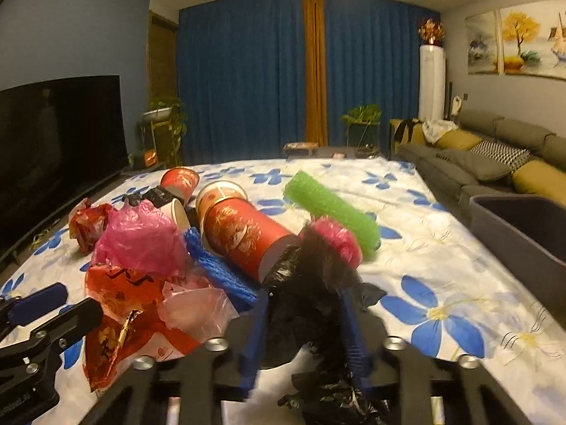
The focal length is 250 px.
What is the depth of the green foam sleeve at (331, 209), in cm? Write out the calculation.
Real span ~ 12.0 cm
Opposite edges: (291, 179), (378, 245)
Span in the image = sqrt((378 - 291)**2 + (245 - 179)**2) = 109 px
Distance = focal length * real span / span in the image = 250 * 12.0 / 109 = 27.5 cm
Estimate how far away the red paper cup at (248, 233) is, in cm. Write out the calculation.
Real span ~ 5.1 cm
Opposite edges: (230, 259), (263, 213)
Span in the image = sqrt((263 - 230)**2 + (259 - 213)**2) = 57 px
Distance = focal length * real span / span in the image = 250 * 5.1 / 57 = 22.4 cm
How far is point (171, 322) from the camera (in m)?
0.16
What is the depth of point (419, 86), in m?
2.69
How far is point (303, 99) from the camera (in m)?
2.85
